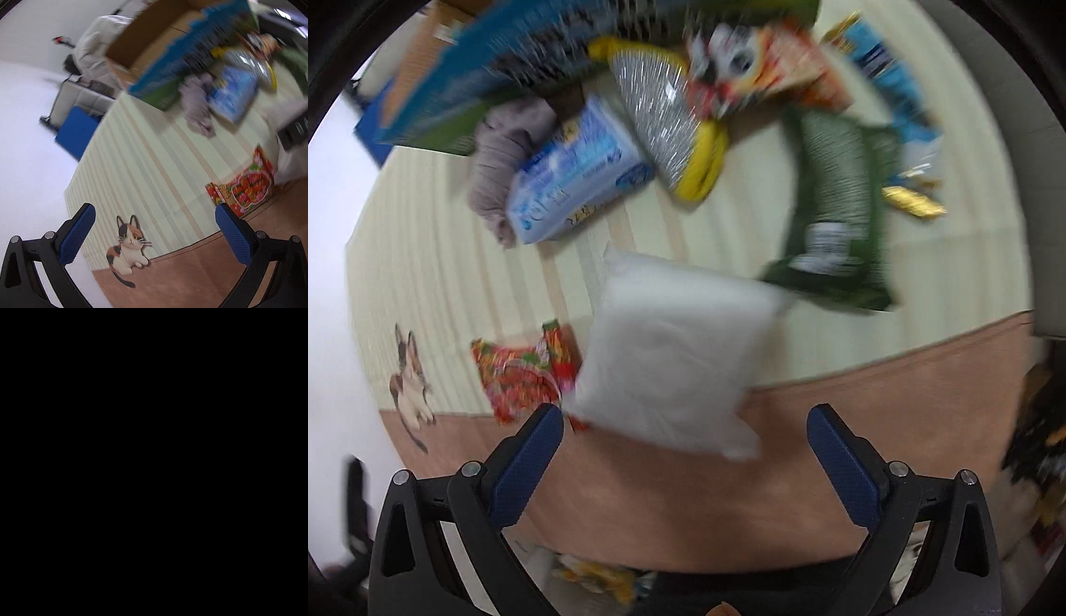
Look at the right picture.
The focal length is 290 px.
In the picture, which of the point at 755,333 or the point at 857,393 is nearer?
the point at 755,333

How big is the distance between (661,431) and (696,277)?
0.319 ft

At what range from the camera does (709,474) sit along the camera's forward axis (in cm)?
21.9

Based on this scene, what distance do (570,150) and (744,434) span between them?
0.215 m

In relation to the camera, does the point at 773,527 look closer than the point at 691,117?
No

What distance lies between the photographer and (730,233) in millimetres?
173

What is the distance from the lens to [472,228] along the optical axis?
21.4 centimetres

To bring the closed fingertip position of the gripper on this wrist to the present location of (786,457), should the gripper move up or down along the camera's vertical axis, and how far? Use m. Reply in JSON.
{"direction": "down", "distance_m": 0.069}

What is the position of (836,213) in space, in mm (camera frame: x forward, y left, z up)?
(123, -74, 55)

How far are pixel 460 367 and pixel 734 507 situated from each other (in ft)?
1.044

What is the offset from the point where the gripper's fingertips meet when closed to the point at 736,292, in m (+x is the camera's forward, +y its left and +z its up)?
(0.018, -0.024, 0.052)

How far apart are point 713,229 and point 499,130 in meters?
0.180

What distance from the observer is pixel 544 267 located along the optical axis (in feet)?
0.672

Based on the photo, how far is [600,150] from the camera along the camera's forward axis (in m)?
0.149

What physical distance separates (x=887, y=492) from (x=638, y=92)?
21.2cm

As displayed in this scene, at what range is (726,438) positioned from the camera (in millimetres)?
172

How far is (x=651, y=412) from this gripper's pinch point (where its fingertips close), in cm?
5.2

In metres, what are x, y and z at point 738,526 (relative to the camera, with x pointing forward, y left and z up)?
(0.225, -0.049, -0.194)

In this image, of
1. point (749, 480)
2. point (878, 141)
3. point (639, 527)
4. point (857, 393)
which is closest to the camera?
point (878, 141)

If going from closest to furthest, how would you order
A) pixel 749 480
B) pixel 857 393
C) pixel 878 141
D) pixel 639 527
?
pixel 878 141 < pixel 857 393 < pixel 749 480 < pixel 639 527

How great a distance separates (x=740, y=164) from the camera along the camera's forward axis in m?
0.162

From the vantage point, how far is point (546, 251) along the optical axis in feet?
0.664

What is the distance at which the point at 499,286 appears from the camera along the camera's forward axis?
0.715 ft

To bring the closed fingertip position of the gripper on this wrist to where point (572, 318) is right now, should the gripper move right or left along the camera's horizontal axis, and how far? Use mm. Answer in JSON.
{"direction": "left", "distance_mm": 87}

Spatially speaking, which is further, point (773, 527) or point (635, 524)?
point (635, 524)

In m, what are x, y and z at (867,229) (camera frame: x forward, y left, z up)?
(0.122, -0.092, 0.048)

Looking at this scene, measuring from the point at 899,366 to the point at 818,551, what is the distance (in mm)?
217
